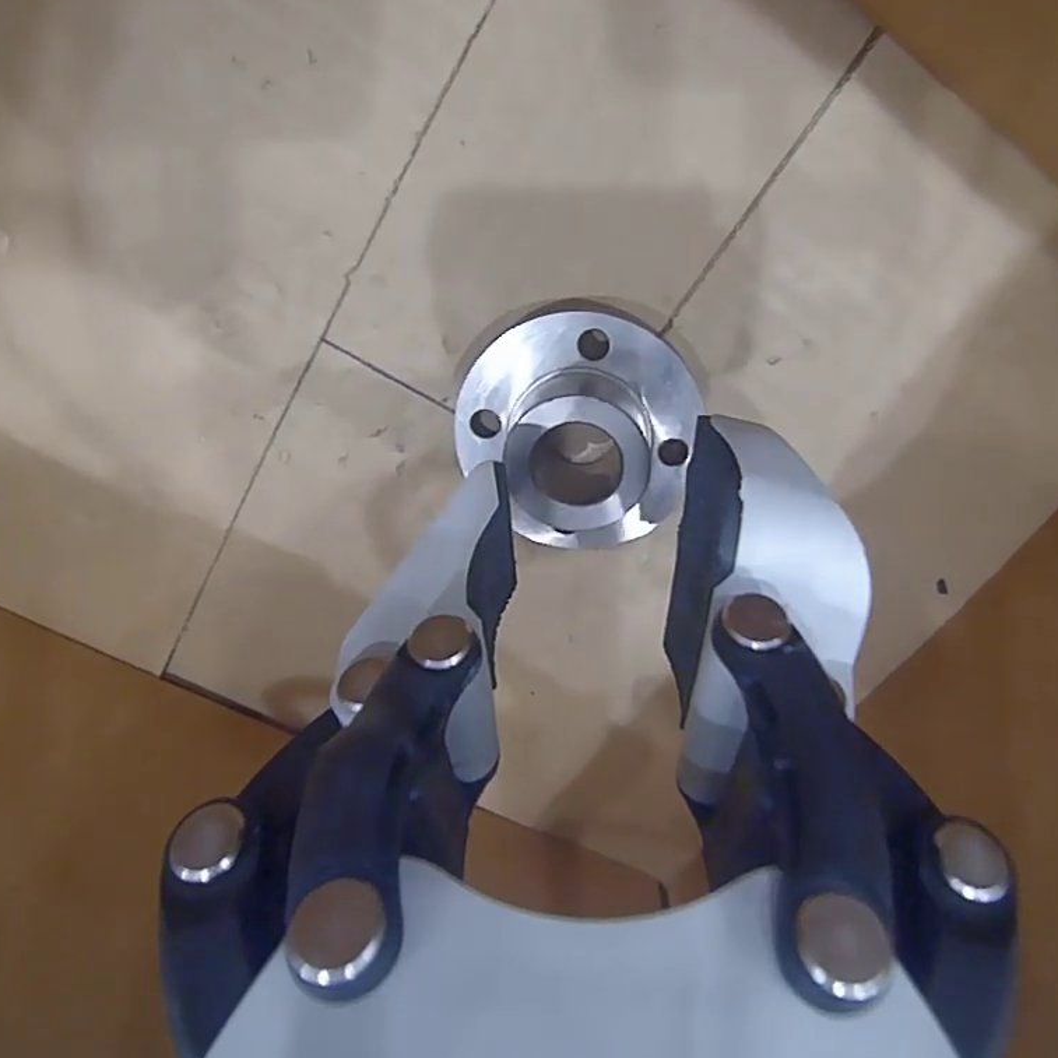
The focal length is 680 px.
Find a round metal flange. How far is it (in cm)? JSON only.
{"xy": [590, 408], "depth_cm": 13.9}
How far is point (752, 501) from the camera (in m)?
0.103
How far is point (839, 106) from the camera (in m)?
0.127
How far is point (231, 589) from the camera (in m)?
0.165
